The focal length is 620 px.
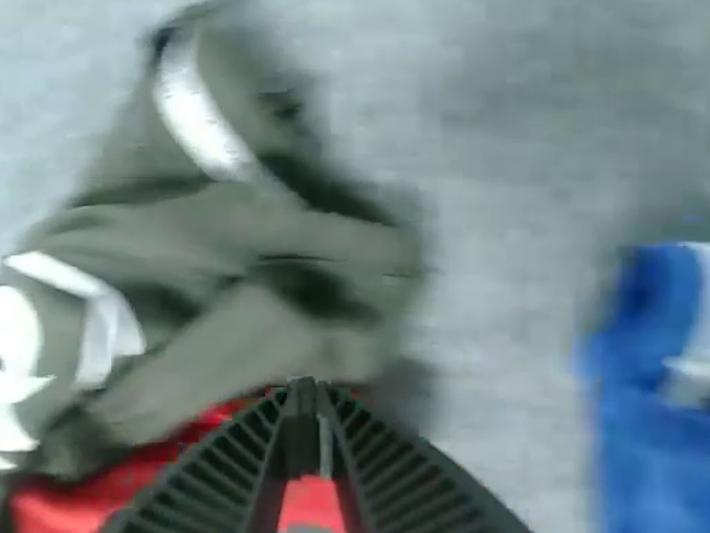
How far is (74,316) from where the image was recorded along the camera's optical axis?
0.639ft

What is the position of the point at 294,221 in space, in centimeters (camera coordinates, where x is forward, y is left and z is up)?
(20.7, 2.0, 1.5)

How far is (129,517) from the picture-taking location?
86 millimetres

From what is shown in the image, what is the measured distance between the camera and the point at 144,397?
209mm

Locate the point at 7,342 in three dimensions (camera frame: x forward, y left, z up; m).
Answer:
(0.193, 0.109, -0.024)

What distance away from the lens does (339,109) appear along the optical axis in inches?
9.09

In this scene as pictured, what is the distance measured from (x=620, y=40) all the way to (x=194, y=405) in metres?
0.189

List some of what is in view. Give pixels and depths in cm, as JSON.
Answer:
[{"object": "blue shirt", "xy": [696, 426], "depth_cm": 19.7}, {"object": "crumpled dark shirt", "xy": [230, 274], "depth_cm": 21.0}, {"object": "red shirt", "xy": [76, 511], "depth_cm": 21.1}]

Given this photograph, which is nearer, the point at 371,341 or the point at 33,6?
the point at 371,341

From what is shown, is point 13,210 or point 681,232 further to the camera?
point 13,210

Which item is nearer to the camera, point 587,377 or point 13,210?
point 587,377

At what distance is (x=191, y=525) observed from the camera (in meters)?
0.085

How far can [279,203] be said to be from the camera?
0.208 meters

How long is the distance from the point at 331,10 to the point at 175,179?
83 mm

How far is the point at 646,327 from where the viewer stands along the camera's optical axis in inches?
7.86

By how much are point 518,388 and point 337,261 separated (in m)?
0.085

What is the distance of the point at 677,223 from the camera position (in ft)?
0.705

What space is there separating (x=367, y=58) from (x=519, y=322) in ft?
0.363
